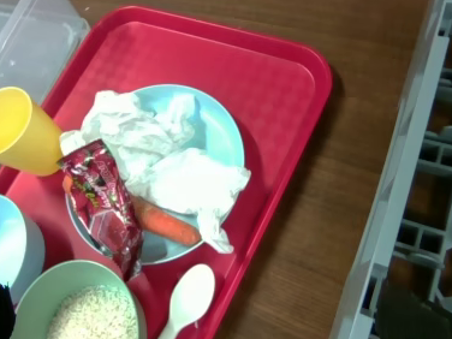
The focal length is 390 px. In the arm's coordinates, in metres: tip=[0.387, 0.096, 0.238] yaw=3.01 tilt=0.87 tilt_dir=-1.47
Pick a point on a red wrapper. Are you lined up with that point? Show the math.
Red wrapper: at (101, 201)
Where the gripper would land if it went straight down: (272, 322)
Error right in the image ≈ -0.143 m
Error up in the image ≈ 0.101 m
Image right, in the arm's axes = (cos(yaw), sin(yaw)) = (cos(3.01), sin(3.01)) = (-0.991, 0.131)
Image up, in the arm's axes = (-sin(yaw), cos(yaw)) = (-0.131, -0.991)
Move = error right * image right + error up * image up = -0.143 * (-0.991, 0.131) + 0.101 * (-0.131, -0.991) = (0.128, -0.119) m
New position = tip + move = (0.387, 0.096) + (0.128, -0.119) = (0.515, -0.023) m
Distance to move = sqrt(0.128^2 + (-0.119)^2) = 0.175 m
Lined up (within 0.02 m)? 0.175 >= 0.02, so no
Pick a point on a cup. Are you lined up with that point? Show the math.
Cup: at (1, 135)
Where the gripper would land if it went straight down: (272, 322)
Error right in the image ≈ -0.263 m
Error up in the image ≈ 0.179 m
Image right, in the arm's axes = (cos(yaw), sin(yaw)) = (cos(3.01), sin(3.01)) = (-0.991, 0.131)
Image up, in the arm's axes = (-sin(yaw), cos(yaw)) = (-0.131, -0.991)
Move = error right * image right + error up * image up = -0.263 * (-0.991, 0.131) + 0.179 * (-0.131, -0.991) = (0.237, -0.212) m
New position = tip + move = (0.387, 0.096) + (0.237, -0.212) = (0.624, -0.116) m
Distance to move = sqrt(0.237^2 + (-0.212)^2) = 0.318 m
Lined up (within 0.02 m)? 0.318 >= 0.02, so no
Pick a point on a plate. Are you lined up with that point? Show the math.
Plate: at (215, 140)
Where the gripper would land if it went straight down: (272, 322)
Error right in the image ≈ -0.042 m
Error up in the image ≈ 0.165 m
Image right, in the arm's axes = (cos(yaw), sin(yaw)) = (cos(3.01), sin(3.01)) = (-0.991, 0.131)
Image up, in the arm's axes = (-sin(yaw), cos(yaw)) = (-0.131, -0.991)
Move = error right * image right + error up * image up = -0.042 * (-0.991, 0.131) + 0.165 * (-0.131, -0.991) = (0.020, -0.169) m
New position = tip + move = (0.387, 0.096) + (0.020, -0.169) = (0.407, -0.073) m
Distance to move = sqrt(0.020^2 + (-0.169)^2) = 0.170 m
Lined up (within 0.02 m)? 0.170 >= 0.02, so no
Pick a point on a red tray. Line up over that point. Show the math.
Red tray: at (146, 47)
Where the gripper would land if it went straight down: (272, 322)
Error right in the image ≈ -0.127 m
Error up in the image ≈ 0.302 m
Image right, in the arm's axes = (cos(yaw), sin(yaw)) = (cos(3.01), sin(3.01)) = (-0.991, 0.131)
Image up, in the arm's axes = (-sin(yaw), cos(yaw)) = (-0.131, -0.991)
Move = error right * image right + error up * image up = -0.127 * (-0.991, 0.131) + 0.302 * (-0.131, -0.991) = (0.086, -0.316) m
New position = tip + move = (0.387, 0.096) + (0.086, -0.316) = (0.473, -0.220) m
Distance to move = sqrt(0.086^2 + (-0.316)^2) = 0.327 m
Lined up before moving (within 0.02 m)? 0.327 >= 0.02, so no
